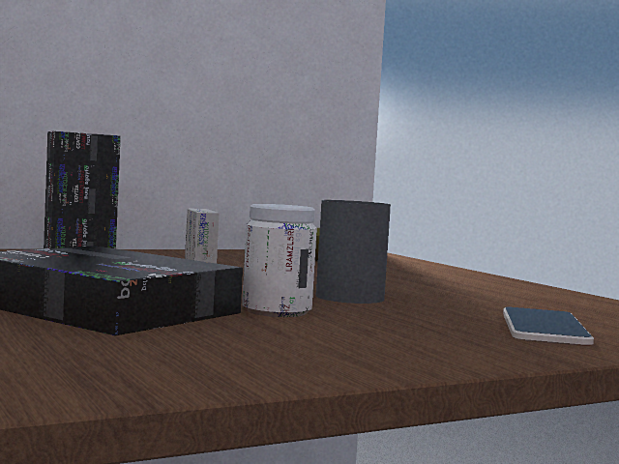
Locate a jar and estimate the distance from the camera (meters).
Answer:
(280, 260), 0.812 meters

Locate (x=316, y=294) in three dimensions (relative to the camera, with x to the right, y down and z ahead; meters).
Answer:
(0.008, 0.071, 0.965)

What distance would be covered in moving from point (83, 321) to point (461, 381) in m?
0.317

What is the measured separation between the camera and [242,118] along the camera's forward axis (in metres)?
1.445

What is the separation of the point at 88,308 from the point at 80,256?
13.7 cm

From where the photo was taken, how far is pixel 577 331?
79.6cm

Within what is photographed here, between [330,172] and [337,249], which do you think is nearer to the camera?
[337,249]

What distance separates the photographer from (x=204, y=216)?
1.075m

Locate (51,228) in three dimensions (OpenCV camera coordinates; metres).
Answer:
(-0.326, -0.004, 1.076)

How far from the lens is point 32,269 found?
0.748 metres

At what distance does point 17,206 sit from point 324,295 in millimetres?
572

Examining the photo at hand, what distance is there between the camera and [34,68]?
1270 mm

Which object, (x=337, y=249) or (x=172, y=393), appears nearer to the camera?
(x=172, y=393)

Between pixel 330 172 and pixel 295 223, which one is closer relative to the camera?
pixel 295 223

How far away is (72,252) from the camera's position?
862 millimetres

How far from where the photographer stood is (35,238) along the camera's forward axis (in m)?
1.294

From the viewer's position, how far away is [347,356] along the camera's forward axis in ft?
2.198

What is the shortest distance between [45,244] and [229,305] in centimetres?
39.1
